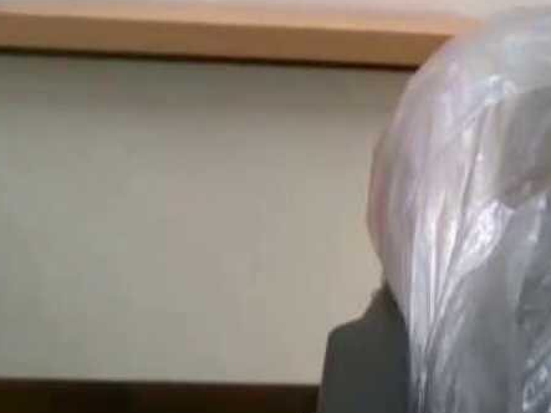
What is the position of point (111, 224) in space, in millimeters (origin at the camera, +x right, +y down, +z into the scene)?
(-91, 9, 373)

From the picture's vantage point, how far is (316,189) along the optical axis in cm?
35.3

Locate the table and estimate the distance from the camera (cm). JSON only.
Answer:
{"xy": [125, 217], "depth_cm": 37.1}

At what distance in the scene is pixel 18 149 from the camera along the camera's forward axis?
37.0 cm

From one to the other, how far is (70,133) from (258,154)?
0.334 feet

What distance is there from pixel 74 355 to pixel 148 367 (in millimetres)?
45

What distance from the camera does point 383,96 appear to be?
0.336 metres

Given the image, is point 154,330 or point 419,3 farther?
point 419,3

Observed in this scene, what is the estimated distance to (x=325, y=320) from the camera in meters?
0.369

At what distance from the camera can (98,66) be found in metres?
0.352

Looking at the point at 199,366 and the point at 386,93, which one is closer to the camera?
the point at 386,93

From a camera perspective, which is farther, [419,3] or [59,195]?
[419,3]

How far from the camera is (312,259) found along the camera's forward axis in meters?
0.362

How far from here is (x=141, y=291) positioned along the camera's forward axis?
38.0 cm

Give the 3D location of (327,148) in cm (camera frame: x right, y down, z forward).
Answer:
(3.0, -2.4, 34.7)

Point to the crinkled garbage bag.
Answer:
(535, 217)

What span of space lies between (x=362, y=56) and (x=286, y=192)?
0.073m

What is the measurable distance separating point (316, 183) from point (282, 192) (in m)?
0.019

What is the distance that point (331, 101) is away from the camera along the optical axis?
1.117 ft
